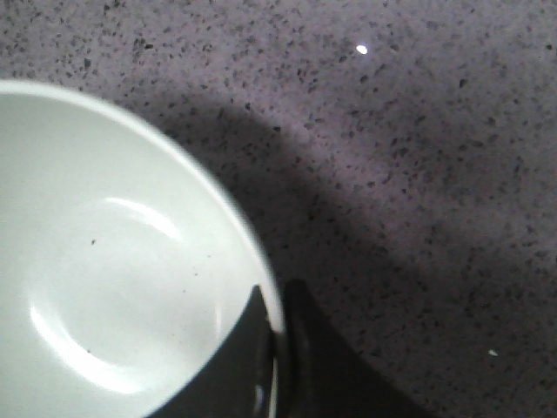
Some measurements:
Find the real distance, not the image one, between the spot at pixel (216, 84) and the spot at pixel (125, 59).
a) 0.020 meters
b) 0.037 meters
b
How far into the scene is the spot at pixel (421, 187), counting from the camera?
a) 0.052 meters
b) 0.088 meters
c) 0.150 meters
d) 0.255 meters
c
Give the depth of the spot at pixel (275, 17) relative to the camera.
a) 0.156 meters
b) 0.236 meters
a
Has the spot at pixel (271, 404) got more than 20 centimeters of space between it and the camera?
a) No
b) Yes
a
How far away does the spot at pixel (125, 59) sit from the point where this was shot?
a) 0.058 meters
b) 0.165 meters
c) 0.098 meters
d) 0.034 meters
b
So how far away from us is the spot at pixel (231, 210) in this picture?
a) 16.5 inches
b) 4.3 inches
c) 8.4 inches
b
